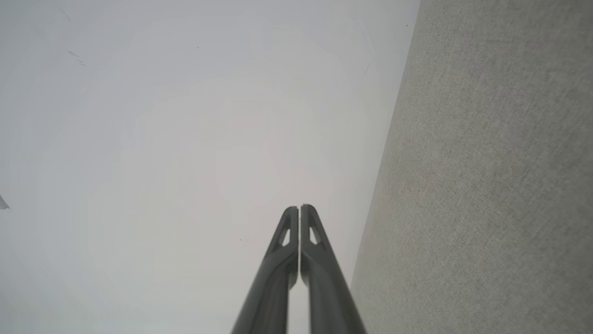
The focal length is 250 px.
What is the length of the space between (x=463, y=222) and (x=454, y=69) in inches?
5.55

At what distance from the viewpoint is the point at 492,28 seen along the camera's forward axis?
7.16 inches

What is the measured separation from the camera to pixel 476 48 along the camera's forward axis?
20.0 centimetres

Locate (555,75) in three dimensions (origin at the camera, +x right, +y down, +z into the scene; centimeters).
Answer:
(14.7, -5.2, 13.3)

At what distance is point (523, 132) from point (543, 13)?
0.07m

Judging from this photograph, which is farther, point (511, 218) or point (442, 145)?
point (442, 145)

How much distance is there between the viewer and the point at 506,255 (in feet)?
0.53

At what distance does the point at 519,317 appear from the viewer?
0.15 meters

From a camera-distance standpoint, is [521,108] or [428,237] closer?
[521,108]

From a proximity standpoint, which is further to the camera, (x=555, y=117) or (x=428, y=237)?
(x=428, y=237)

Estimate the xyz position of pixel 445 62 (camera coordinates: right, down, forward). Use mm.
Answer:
(151, -105, 246)

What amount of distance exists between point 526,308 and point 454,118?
0.508ft

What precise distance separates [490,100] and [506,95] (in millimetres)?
14

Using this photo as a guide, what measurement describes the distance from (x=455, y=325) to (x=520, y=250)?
0.10m

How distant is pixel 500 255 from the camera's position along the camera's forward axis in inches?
6.58

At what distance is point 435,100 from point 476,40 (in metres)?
0.07

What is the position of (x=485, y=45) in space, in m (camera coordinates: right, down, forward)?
(0.148, -0.096, 0.189)

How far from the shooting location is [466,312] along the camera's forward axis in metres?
0.20

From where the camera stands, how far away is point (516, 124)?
0.521ft

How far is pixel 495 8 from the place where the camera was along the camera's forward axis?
7.04 inches

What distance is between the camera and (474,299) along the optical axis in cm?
18.9
